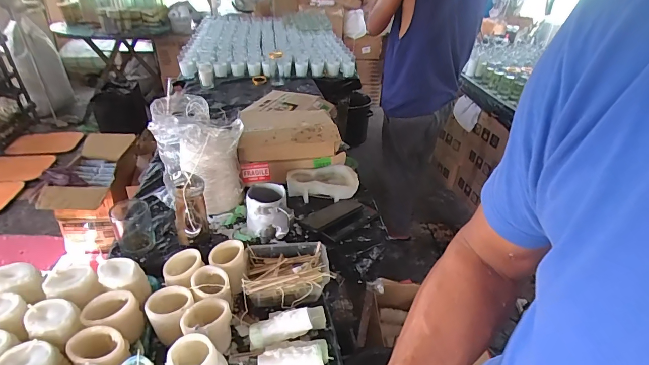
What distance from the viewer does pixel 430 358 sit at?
0.36 meters

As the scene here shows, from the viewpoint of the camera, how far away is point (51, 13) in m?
2.22

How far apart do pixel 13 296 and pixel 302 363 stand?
46.9 cm

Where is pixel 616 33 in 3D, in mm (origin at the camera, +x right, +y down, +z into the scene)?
(163, -83, 201)

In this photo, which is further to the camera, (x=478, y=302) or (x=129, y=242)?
(x=129, y=242)

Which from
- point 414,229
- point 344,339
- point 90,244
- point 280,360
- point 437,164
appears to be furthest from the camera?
point 437,164

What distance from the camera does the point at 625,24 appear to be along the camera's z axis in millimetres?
198

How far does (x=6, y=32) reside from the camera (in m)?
2.06

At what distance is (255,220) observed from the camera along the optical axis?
0.74 meters

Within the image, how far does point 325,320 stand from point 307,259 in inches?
5.05

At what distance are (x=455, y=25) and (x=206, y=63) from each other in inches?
41.27

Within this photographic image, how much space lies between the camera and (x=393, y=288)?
1.39m

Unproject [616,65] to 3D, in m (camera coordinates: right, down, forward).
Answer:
(0.161, -0.065, 0.199)

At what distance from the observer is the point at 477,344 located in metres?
0.38

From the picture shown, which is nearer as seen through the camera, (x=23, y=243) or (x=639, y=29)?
(x=639, y=29)

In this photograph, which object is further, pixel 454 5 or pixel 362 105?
pixel 362 105

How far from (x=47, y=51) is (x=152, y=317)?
2.47m

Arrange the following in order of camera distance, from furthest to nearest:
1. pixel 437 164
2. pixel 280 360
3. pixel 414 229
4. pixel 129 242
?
pixel 437 164, pixel 414 229, pixel 129 242, pixel 280 360

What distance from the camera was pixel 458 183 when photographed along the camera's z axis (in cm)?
218.8

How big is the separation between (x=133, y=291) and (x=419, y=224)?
1570 millimetres

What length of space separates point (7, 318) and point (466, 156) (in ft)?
6.81

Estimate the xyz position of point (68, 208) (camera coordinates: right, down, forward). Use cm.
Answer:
(-101.8, 10.2, 142.5)

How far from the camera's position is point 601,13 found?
213mm
